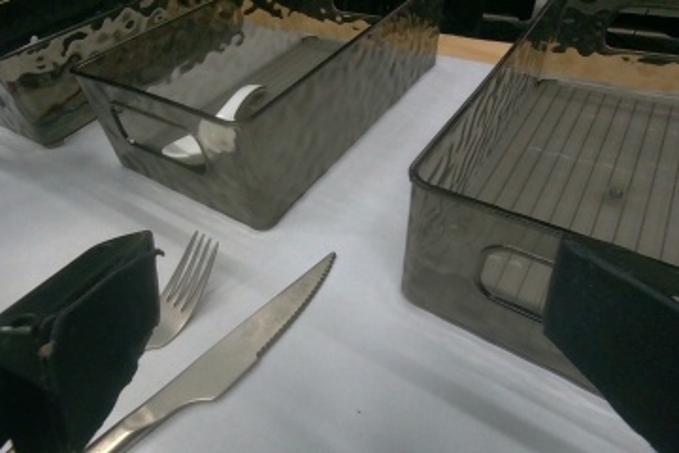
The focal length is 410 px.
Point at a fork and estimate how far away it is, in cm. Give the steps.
Position in the image: (183, 291)
Edges: (155, 348), (209, 238)
Size in the image = sqrt((209 - 155)^2 + (348 - 238)^2) = 123 px
True size: about 6.0 cm
Distance = focal length * true size / size in the image = 410 * 6.0 / 123 = 20.0 cm
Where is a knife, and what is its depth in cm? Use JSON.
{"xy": [215, 370], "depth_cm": 18.7}
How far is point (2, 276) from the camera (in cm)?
24.3
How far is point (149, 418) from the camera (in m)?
0.17
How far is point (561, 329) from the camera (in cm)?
8.0
